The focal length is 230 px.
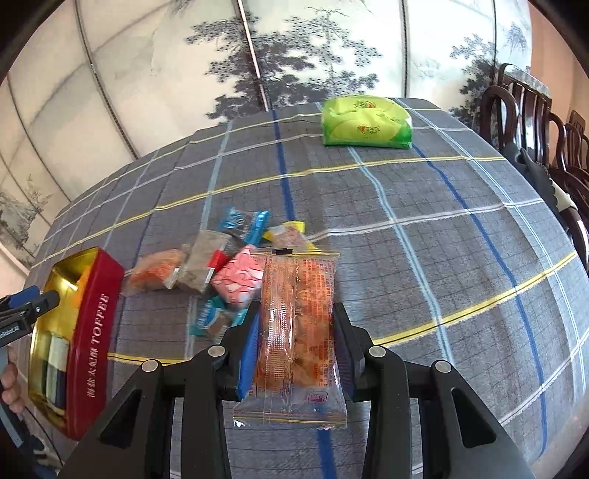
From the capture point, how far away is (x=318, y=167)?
286 mm

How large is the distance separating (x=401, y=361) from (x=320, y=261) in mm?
72

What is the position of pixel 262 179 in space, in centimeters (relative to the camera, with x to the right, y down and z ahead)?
(-4.4, -9.3, 28.8)

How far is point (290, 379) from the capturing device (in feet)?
0.312

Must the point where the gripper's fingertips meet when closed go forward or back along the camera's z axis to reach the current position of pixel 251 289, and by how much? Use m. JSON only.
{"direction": "forward", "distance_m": 0.044}

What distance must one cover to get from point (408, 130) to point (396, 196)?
124 mm

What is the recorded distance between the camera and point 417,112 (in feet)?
1.253

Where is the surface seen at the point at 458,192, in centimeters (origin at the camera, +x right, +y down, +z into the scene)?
(20.5, -7.2, 22.6)

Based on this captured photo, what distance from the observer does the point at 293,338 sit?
0.102 meters

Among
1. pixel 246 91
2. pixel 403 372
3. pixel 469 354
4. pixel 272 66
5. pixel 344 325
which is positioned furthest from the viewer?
pixel 246 91

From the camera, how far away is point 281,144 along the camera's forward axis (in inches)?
13.47

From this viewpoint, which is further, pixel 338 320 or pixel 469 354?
pixel 469 354

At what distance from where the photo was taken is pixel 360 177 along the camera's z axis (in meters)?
0.261

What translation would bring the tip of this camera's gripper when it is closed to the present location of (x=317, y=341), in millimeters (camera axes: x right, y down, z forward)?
(9, 7, -28)

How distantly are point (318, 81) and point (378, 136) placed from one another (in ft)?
1.390

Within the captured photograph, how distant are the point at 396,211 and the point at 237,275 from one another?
6.76 inches

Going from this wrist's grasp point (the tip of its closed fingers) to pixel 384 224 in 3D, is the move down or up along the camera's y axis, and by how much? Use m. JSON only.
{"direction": "up", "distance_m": 0.062}

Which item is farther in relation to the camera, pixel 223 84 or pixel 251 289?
pixel 223 84

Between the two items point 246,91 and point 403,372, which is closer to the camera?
point 403,372

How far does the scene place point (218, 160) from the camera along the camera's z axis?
34.8 cm

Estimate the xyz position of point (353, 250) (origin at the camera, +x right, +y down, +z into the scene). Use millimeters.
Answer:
(53, 0, 202)

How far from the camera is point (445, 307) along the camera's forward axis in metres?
0.154

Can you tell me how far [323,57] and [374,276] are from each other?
642mm

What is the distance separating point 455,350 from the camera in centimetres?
13.2

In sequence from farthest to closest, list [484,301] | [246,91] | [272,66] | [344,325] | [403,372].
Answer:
[246,91] > [272,66] > [484,301] > [344,325] > [403,372]

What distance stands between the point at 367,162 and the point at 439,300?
202mm

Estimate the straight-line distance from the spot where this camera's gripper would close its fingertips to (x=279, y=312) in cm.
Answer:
2.3
